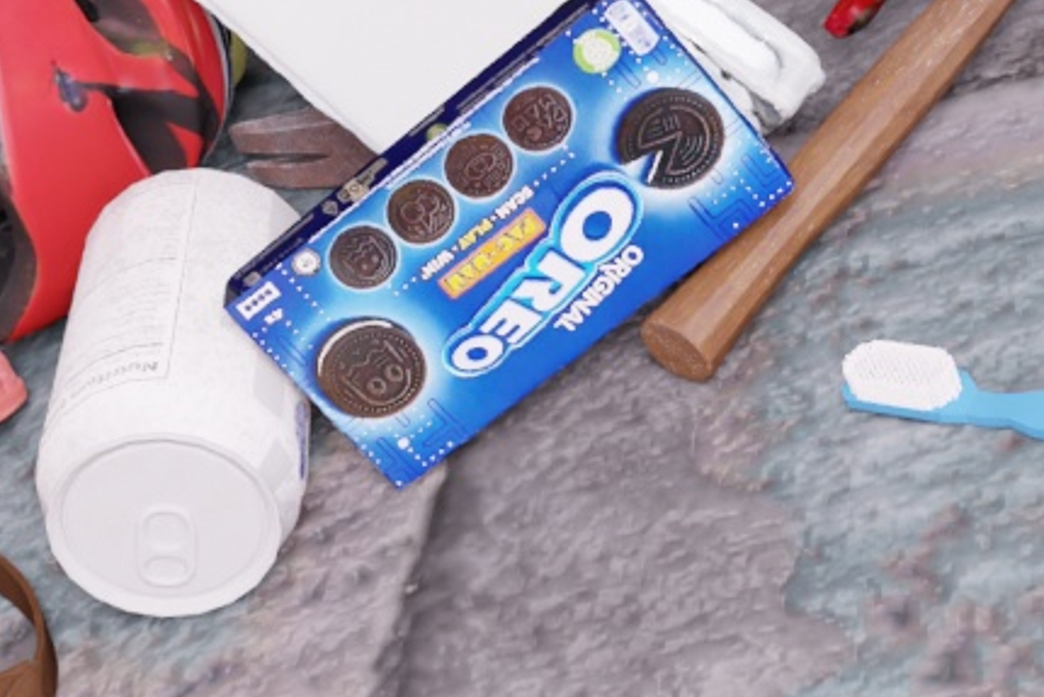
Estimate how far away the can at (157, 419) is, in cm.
68.7
